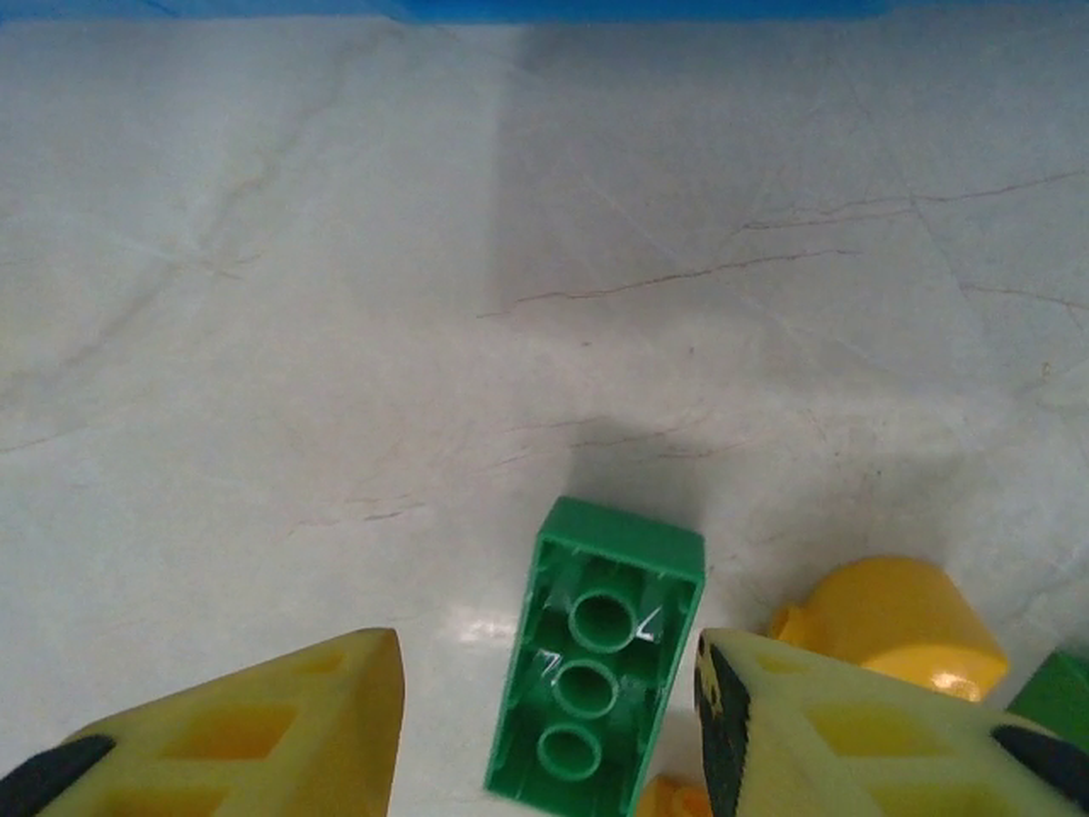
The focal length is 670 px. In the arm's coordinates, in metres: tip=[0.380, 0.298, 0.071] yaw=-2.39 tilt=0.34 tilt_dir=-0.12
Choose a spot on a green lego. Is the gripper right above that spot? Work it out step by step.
Green lego: at (615, 591)
Spot straight below the gripper: (587, 558)
Gap right in the picture ≈ 0.005 m
Gap up in the picture ≈ -0.005 m
Picture right, in the arm's axes = (cos(yaw), sin(yaw)) = (cos(-2.39), sin(-2.39)) = (-0.731, -0.683)
Picture up, in the arm's axes = (-sin(yaw), cos(yaw)) = (0.683, -0.731)
Move = gap right × picture right + gap up × picture up = 0.005 × (-0.731, -0.683) + (-0.005) × (0.683, -0.731) = (-0.007, 0.000) m
Target = tip + move = (0.380, 0.298) + (-0.007, 0.000) = (0.373, 0.298) m
Length of the move = √((-0.007)² + 0.000²) = 0.007 m
Lined up (within 0.02 m)? 0.007 < 0.02, so yes
